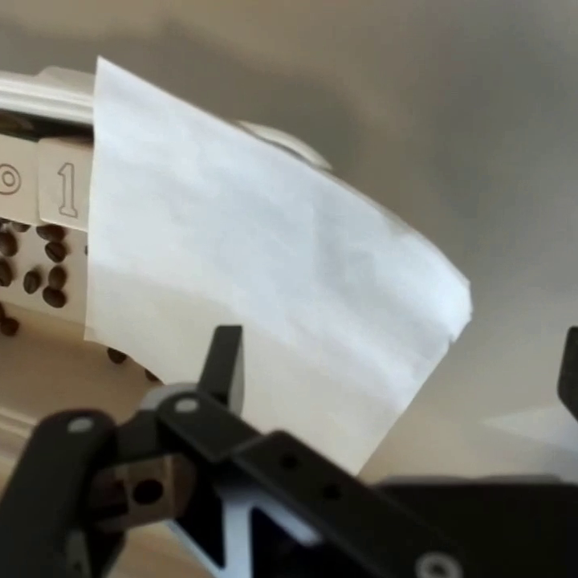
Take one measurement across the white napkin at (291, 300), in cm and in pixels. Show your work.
Physical size ≈ 12.4 cm
Edges: (91, 197), (430, 372)
Apparent size = √((430 − 91)² + (372 − 197)²) = 382 px
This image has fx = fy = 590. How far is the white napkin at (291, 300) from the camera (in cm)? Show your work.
Distance from the camera = focal length × physical size ÷ apparent size = 590 × 12.4 ÷ 382 = 19.2 cm
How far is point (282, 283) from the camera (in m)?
0.181
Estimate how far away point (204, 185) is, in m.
0.176
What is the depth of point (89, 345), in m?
0.287
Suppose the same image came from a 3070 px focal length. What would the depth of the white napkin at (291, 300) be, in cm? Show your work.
Distance from the camera = focal length × physical size ÷ apparent size = 3070 × 12.4 ÷ 382 = 99.7 cm
